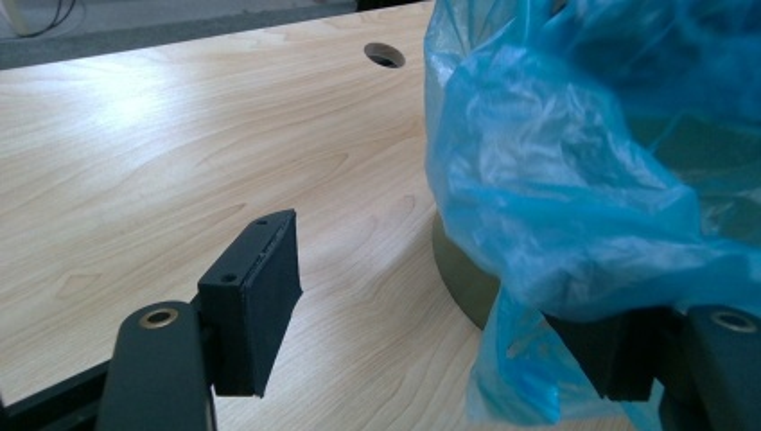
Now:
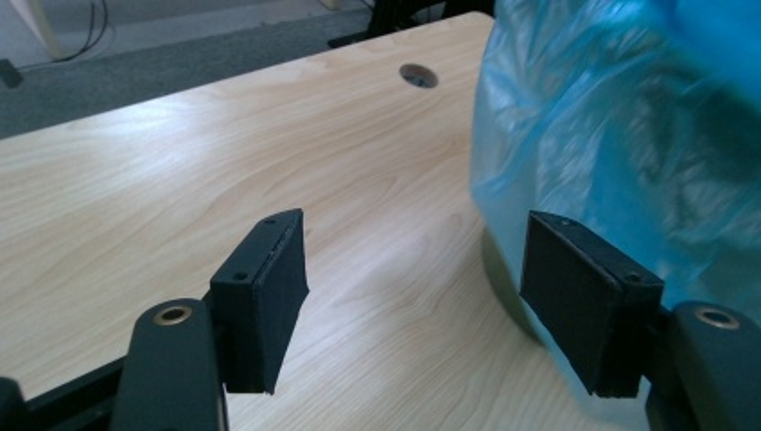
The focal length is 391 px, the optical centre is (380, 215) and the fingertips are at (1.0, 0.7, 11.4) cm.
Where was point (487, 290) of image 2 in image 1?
[436, 276]
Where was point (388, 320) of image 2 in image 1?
[322, 303]
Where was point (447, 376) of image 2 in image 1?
[382, 366]
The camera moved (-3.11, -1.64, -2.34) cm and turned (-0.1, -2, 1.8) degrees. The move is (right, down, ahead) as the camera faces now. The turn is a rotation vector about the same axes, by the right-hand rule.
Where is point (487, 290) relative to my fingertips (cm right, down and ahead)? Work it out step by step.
In image 1: (436, 276)
Lens distortion: small
Without the rotation = (436, 276) rotated by (0.1, 2, -1.8) degrees = (452, 274)
Shift in x = 452 − 487 = -35 px
Pixels from centre = 452 − 380 = 72 px
Depth = (focal length × move right − pixels from centre × move ahead) / shift = (391 × (-3.11) − 72 × (-2.34)) / (-35) = (-1216.01 − (-168.48)) / (-35) = -1047.53 / (-35) = 29.9 cm
Right of the camera = (x − centre x) × depth / focal length = (487 − 380) × 29.9 / 391 = 8.2 cm
Down from the camera = (y − centre y) × depth / focal length = (290 − 215) × 29.9 / 391 = 5.7 cm
Offset = (right, down, depth) − fingertips = (8.2, 5.7, 29.9) − (1.0, 0.7, 11.4) = (7.2, 5.0, 18.5) cm
Would closing now pinch that exact spot? no
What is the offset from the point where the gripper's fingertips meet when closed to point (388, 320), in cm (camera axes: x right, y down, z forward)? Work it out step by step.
In image 1: (322, 303)
Lens distortion: small
Without the rotation = (322, 303) rotated by (0.1, 2, -1.8) degrees = (339, 303)
Shift in x = 339 − 388 = -49 px
Pixels from centre = 339 − 380 = -41 px
Depth = (focal length × move right − pixels from centre × move ahead) / shift = (391 × (-3.11) − (-41) × (-2.34)) / (-49) = (-1216.01 − 95.94) / (-49) = -1311.95 / (-49) = 26.8 cm
Right of the camera = (x − centre x) × depth / focal length = (388 − 380) × 26.8 / 391 = 0.5 cm
Down from the camera = (y − centre y) × depth / focal length = (320 − 215) × 26.8 / 391 = 7.2 cm
Offset = (right, down, depth) − fingertips = (0.5, 7.2, 26.8) − (1.0, 0.7, 11.4) = (-0.5, 6.5, 15.4) cm
Would closing now pinch that exact spot? no
